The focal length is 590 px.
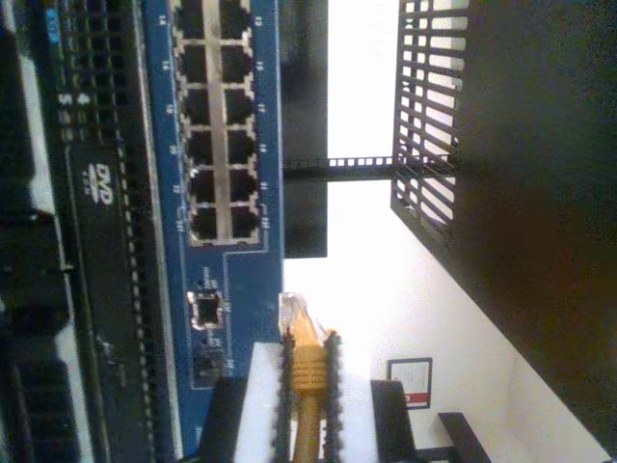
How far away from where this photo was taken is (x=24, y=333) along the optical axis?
203mm

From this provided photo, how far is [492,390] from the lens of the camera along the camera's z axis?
15.882 ft

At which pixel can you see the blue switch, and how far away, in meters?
(227, 193), 0.215 meters

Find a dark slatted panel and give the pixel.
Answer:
[434,126]

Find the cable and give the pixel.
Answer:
[308, 381]

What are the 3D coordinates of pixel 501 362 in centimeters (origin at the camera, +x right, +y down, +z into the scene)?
(150.1, 107.2, 476.8)

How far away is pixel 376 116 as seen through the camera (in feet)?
5.695

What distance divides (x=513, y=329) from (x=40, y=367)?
287 millimetres

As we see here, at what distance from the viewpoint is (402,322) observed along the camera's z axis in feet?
14.431

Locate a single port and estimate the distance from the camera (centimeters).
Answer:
(205,309), 22.8 centimeters

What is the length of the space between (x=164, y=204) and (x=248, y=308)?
0.172ft

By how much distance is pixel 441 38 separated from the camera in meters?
0.496

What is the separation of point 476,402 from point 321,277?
1901mm

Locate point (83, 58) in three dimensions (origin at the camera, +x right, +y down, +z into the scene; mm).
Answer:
(-72, -53, 183)

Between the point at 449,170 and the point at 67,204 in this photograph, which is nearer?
the point at 67,204

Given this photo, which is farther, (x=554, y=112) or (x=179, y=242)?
(x=554, y=112)

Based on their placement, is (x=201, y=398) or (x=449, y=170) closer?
(x=201, y=398)

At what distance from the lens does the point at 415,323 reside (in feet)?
14.546

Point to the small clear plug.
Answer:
[292,311]

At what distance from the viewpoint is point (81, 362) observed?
0.215 m

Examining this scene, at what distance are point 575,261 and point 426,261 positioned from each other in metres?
4.047

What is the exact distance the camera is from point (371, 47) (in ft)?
5.465
